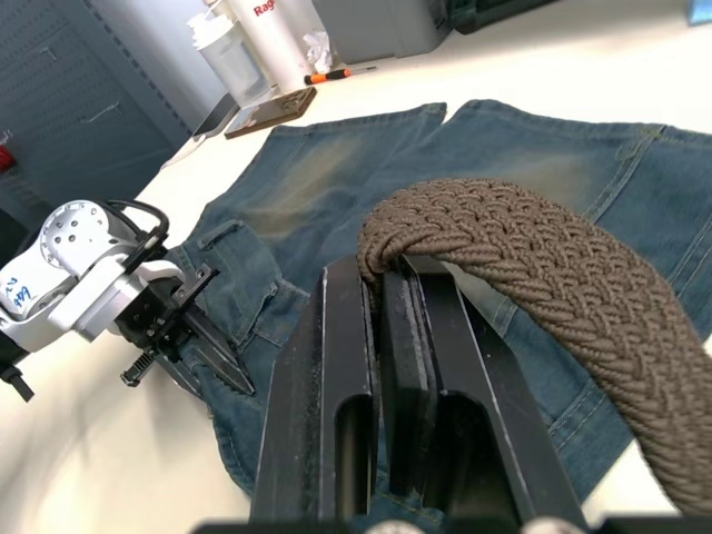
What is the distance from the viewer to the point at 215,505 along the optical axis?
0.28m

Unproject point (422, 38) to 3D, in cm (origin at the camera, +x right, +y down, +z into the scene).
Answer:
(9.8, -32.1, 62.1)

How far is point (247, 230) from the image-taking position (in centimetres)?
49.1

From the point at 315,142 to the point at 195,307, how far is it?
0.33 meters

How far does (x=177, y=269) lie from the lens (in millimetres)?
328

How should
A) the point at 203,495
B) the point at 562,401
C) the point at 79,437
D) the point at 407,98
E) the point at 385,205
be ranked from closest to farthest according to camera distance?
1. the point at 385,205
2. the point at 562,401
3. the point at 203,495
4. the point at 79,437
5. the point at 407,98

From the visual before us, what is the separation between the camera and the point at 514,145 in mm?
379

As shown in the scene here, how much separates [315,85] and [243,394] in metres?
0.61

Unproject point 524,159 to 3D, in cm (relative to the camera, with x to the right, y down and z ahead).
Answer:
(14.3, -8.5, 36.2)

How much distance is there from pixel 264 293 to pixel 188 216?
28.2 centimetres

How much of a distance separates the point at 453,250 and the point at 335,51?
0.80 m

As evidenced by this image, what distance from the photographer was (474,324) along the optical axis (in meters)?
0.07

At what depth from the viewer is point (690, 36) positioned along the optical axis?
374 millimetres

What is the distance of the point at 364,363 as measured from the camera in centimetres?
6.2

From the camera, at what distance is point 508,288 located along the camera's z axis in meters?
0.07

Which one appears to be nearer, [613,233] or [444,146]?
[613,233]

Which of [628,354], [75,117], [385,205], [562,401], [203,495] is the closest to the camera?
[628,354]

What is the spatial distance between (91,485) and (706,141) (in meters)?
0.52

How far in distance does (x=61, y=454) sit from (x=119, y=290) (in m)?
0.22

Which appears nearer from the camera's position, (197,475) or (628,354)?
(628,354)

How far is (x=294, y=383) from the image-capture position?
0.205 feet

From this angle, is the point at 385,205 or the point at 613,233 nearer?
the point at 385,205

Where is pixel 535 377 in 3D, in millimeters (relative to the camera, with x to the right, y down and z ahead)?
(100, 64, 237)
